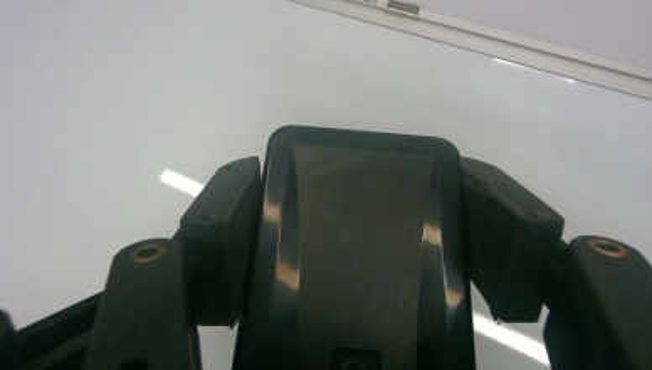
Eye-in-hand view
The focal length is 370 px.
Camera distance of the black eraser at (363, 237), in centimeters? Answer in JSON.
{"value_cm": 7.9}
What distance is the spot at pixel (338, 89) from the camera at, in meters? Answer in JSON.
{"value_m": 0.178}
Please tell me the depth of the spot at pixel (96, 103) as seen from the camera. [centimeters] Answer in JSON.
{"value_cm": 18.6}
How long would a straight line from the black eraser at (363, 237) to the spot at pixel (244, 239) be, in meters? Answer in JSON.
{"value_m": 0.026}
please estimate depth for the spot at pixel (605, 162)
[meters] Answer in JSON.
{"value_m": 0.154}
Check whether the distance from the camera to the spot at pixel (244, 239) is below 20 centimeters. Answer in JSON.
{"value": true}
